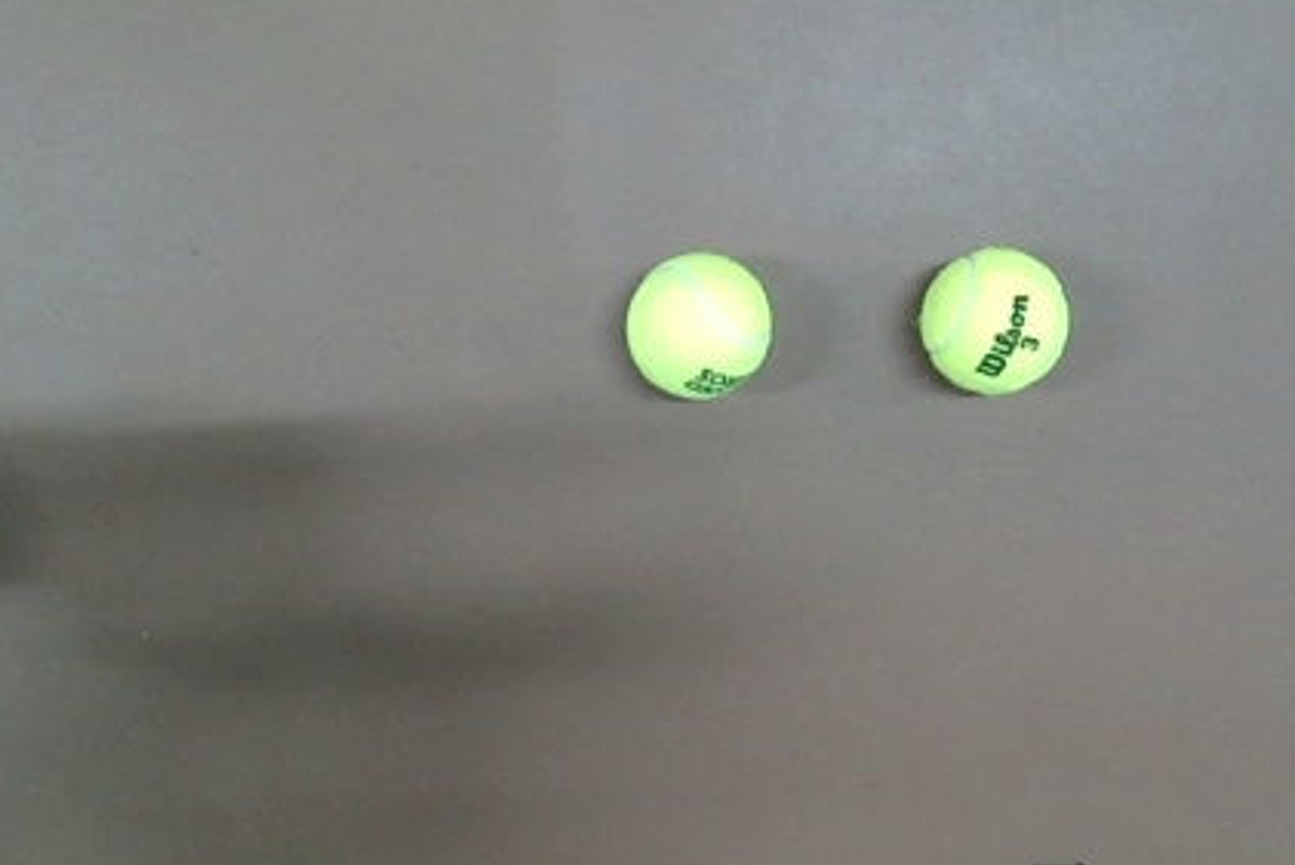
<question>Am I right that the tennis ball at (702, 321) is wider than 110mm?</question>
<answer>No.</answer>
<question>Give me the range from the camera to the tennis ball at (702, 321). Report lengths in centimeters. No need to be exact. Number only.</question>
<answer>53</answer>
